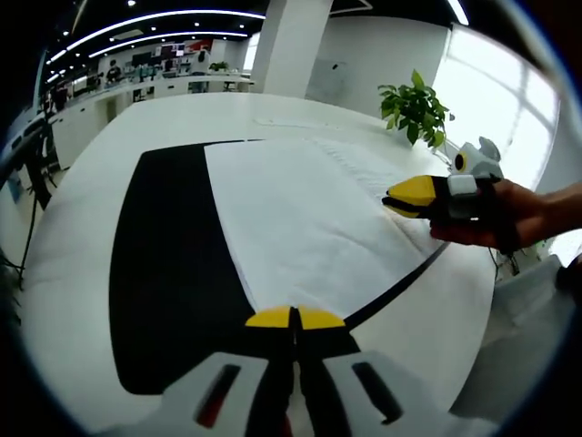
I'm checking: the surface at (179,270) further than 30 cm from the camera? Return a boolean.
false

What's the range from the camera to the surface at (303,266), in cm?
15.0 cm

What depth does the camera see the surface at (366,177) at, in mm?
294 mm

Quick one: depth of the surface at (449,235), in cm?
16.2 cm

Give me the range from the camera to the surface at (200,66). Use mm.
2802 mm

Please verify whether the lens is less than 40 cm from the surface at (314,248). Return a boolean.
true

